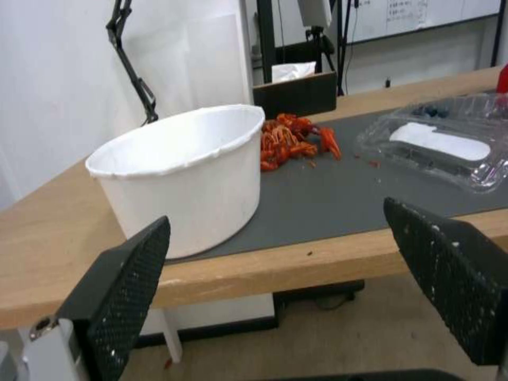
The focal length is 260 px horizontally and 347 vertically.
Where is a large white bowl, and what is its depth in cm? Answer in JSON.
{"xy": [183, 170], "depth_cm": 24.6}
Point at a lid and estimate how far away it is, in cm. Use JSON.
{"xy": [438, 142], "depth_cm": 36.6}
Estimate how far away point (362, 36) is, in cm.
245.1
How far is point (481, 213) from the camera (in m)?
0.275
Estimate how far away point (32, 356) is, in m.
0.063
